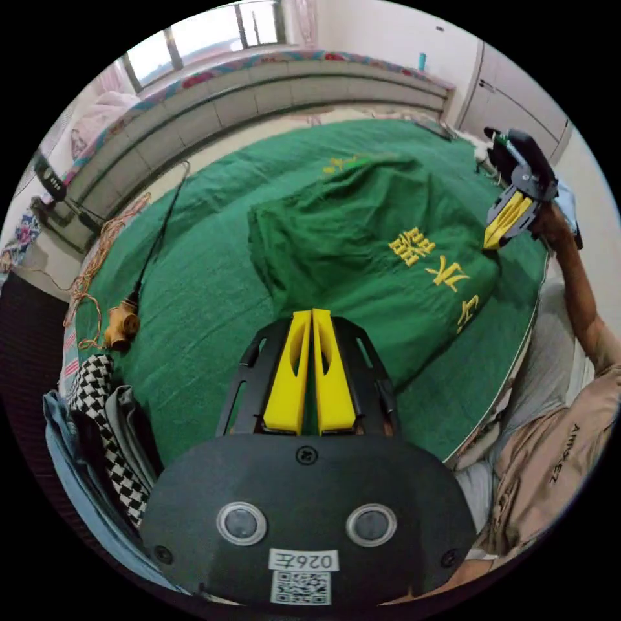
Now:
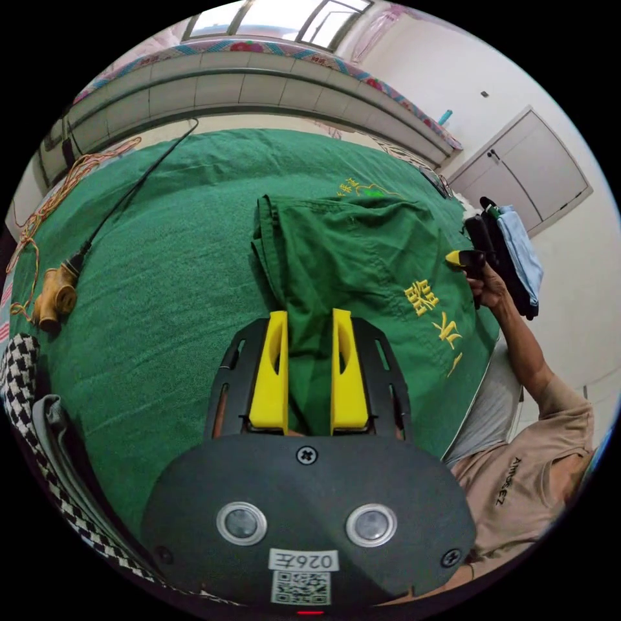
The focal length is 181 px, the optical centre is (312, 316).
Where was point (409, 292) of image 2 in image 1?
[396, 244]
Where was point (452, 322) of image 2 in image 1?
[454, 264]
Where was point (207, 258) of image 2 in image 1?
[223, 268]
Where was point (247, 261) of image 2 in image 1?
[250, 261]
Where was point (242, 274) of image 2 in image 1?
[248, 272]
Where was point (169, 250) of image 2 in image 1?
[197, 270]
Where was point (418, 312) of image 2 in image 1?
[408, 262]
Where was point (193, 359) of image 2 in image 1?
[222, 339]
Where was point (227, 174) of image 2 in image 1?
[225, 199]
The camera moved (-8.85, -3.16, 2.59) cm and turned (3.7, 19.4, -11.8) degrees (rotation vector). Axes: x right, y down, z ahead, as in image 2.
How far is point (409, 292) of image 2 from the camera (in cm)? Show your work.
Same point in image 1: (396, 244)
Lens distortion: too large to triangulate
Estimated depth ≈ 23.2 cm
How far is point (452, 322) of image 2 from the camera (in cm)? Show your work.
Same point in image 1: (454, 264)
Lens distortion: too large to triangulate
Estimated depth ≈ 23.1 cm
